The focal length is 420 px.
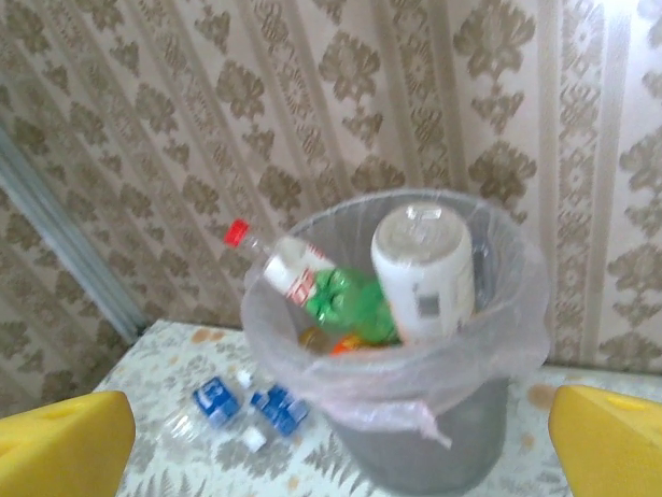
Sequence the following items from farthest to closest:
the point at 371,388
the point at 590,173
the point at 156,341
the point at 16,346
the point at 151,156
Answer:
the point at 156,341 > the point at 16,346 > the point at 151,156 > the point at 590,173 > the point at 371,388

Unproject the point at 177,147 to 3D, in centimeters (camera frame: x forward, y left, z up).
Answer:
(59.0, 21.6, 14.1)

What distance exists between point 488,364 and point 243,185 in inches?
16.29

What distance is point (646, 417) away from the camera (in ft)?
0.236

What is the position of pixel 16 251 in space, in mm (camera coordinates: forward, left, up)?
(747, 559, -5)

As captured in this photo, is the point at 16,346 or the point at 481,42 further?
the point at 16,346

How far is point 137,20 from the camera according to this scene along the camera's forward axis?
488 mm

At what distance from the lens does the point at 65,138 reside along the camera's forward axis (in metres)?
0.660

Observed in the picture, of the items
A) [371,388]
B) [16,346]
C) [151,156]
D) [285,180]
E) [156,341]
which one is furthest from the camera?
[156,341]

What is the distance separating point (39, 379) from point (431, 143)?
31.97 inches

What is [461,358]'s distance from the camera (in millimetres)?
298

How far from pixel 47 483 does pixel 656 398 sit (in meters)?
0.635

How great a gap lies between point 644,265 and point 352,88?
0.374 meters

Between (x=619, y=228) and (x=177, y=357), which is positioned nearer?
(x=619, y=228)

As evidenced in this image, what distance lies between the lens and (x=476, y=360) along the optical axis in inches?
11.71

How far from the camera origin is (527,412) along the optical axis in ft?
1.729

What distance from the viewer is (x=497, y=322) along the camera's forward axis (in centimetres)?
30.1

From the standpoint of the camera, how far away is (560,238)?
0.470 metres

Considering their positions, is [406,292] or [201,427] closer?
[406,292]

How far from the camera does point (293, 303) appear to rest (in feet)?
1.490

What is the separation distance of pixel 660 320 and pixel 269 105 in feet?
1.736

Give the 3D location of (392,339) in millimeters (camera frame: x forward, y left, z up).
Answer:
(391, -57, -85)

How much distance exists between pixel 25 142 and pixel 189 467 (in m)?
0.589
